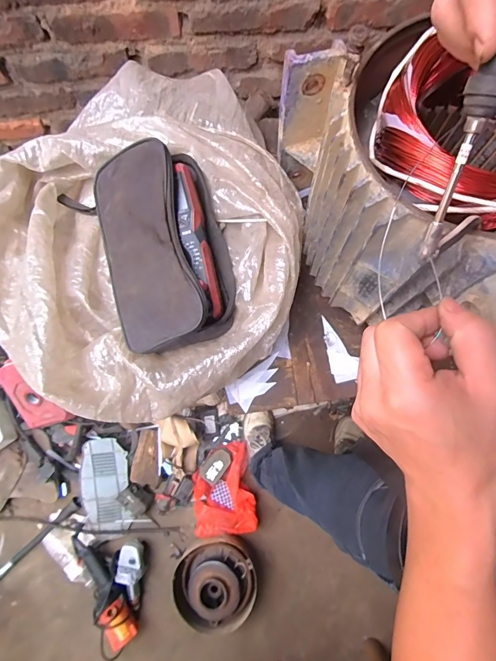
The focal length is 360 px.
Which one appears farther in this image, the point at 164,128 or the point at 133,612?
the point at 133,612

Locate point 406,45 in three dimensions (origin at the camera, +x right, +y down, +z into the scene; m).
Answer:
(0.142, -0.256, 0.320)

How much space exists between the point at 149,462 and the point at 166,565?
16.51 inches

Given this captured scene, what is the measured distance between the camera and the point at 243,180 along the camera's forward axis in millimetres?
430

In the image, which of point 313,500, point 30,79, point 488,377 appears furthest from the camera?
point 30,79

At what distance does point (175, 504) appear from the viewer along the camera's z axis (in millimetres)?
1192

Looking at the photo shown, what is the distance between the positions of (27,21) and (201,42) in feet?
0.982

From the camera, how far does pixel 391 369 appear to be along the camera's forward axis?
8.04 inches

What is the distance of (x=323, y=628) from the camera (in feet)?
3.882

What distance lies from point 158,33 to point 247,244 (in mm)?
513

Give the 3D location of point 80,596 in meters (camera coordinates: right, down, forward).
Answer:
(-0.558, 0.888, 1.190)

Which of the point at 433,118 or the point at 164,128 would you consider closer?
the point at 433,118

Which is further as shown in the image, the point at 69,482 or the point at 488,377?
the point at 69,482

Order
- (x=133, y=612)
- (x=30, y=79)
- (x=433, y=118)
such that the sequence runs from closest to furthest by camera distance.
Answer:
(x=433, y=118) → (x=30, y=79) → (x=133, y=612)

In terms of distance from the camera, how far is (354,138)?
0.285 meters

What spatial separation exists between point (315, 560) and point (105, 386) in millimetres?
1161

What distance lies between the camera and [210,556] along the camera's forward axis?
1138mm

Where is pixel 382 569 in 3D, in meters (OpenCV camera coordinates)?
(0.165, 0.293, 0.437)

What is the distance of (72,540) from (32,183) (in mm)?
1153

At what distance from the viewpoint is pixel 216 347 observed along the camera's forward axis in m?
0.406

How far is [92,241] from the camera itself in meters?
0.448

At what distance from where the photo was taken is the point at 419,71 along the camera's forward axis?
274 mm

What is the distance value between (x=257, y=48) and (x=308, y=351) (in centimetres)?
61.1
